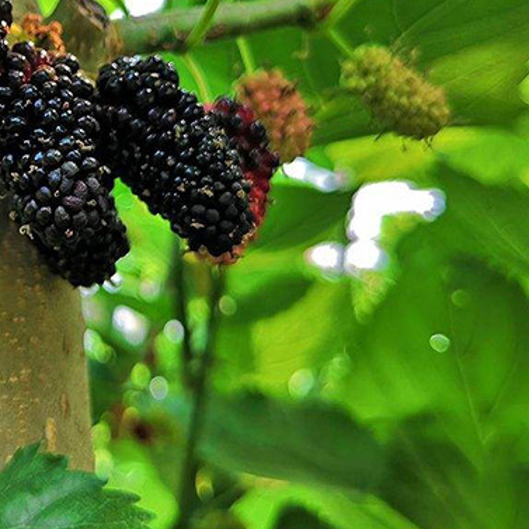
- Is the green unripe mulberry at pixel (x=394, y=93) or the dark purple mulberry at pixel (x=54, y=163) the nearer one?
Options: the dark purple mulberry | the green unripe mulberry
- the dark purple mulberry
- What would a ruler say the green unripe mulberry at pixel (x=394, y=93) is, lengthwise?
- 0.015 meters.
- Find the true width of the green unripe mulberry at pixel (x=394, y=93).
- 0.009 meters.
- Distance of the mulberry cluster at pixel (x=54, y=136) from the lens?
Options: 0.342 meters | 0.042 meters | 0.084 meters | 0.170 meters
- 0.170 meters
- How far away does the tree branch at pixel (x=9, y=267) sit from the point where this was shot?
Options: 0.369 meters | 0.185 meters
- 0.185 meters
